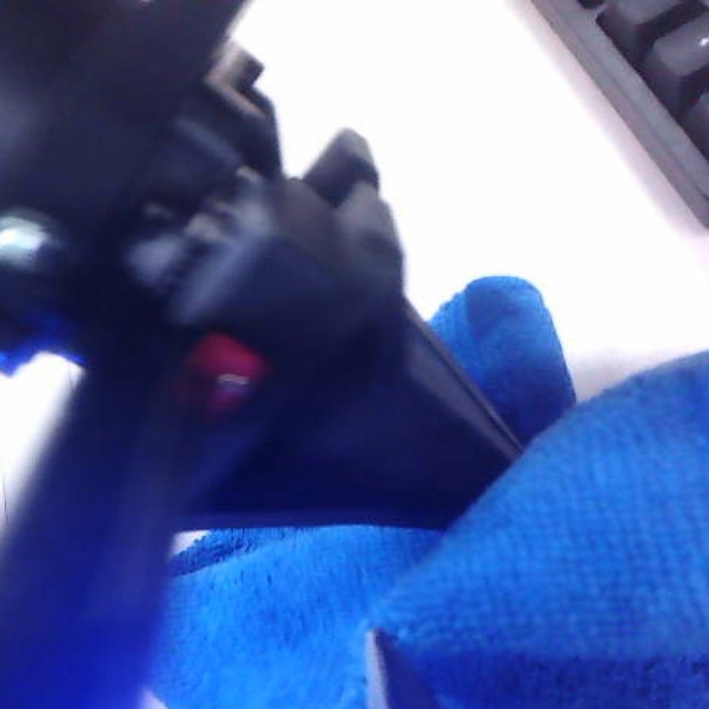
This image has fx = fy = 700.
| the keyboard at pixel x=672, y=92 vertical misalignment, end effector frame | 50 mm up |
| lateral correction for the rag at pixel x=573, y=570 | right |
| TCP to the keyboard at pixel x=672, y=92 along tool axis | 116 mm |
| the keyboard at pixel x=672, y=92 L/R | right |
